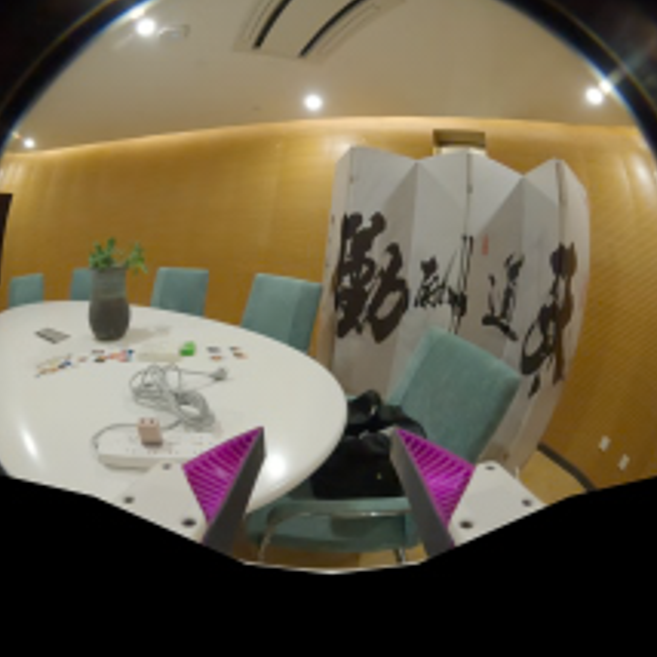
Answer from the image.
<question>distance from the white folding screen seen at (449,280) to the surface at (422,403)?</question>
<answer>0.79 metres.</answer>
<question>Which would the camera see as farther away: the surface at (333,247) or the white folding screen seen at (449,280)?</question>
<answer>The surface at (333,247).</answer>
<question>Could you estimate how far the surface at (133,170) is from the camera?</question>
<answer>2.25 metres.</answer>
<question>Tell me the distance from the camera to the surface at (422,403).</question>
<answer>0.76 metres.</answer>
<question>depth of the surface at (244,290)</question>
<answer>2.87 metres.</answer>
